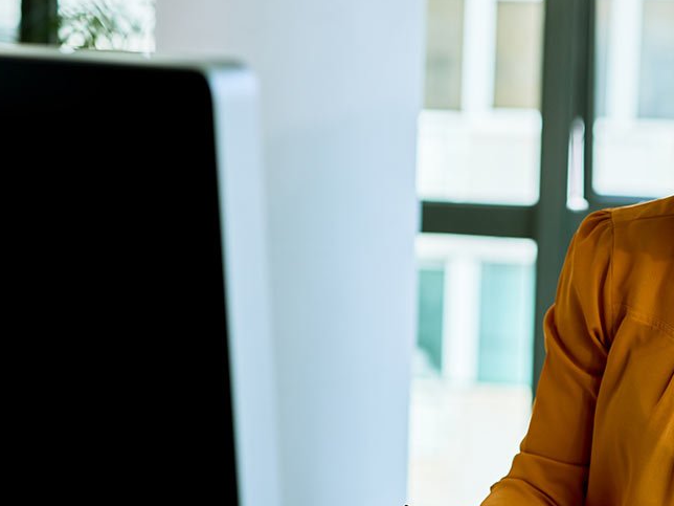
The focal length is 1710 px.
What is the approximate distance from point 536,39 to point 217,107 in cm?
304

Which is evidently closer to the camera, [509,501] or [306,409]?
[509,501]

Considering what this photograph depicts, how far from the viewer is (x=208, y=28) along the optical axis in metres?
3.12

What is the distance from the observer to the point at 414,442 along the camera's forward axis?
4043mm

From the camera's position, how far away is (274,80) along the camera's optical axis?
10.2 ft

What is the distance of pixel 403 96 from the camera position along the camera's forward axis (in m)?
3.16

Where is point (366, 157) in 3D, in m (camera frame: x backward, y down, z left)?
(-3.14, -0.17, -0.05)

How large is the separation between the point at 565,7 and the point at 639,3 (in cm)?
16

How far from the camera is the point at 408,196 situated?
10.5ft

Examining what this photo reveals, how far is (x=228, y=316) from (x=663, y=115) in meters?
3.04

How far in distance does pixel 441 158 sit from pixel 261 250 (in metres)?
3.00

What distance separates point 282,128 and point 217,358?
2215mm

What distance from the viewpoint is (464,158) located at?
153 inches

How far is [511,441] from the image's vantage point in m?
4.02

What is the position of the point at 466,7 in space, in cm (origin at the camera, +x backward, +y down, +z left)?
(-391, -55, -28)

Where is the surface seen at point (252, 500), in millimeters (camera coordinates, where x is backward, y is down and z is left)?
(-943, 137, 46)

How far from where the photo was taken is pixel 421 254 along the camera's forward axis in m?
3.91

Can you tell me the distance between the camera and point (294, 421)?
3210 millimetres

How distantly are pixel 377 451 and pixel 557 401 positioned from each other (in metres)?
1.19
